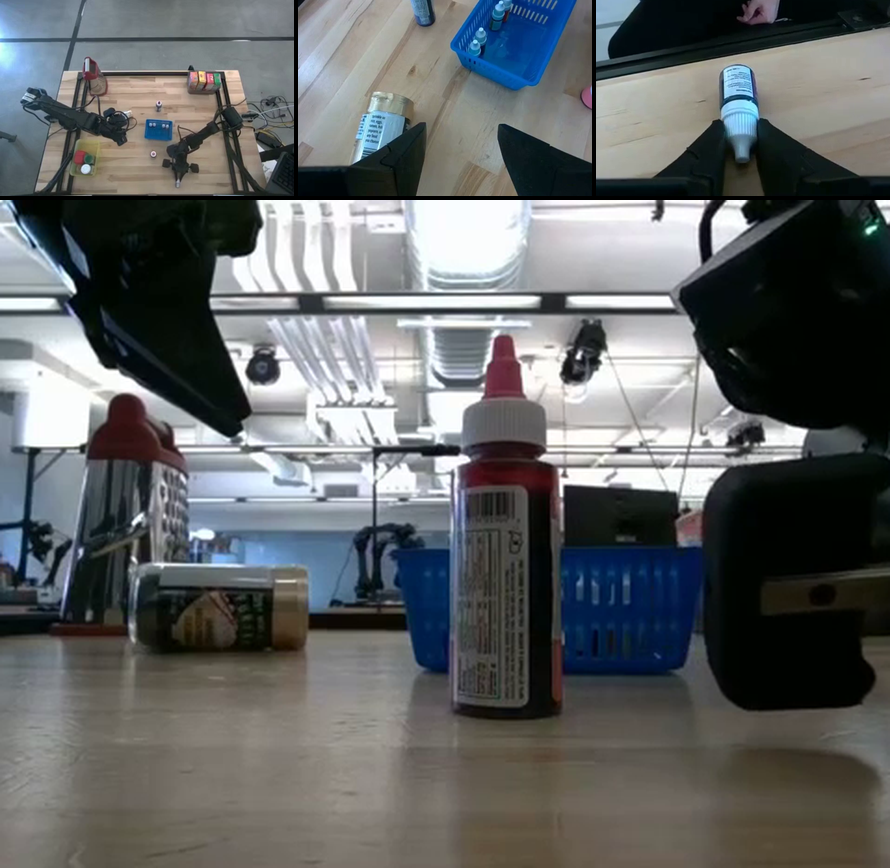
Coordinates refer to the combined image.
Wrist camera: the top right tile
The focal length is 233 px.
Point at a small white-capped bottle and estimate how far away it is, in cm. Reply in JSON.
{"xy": [739, 105], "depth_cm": 10.4}
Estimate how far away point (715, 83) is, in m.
0.137
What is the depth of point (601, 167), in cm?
10.6
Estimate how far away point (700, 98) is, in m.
0.130
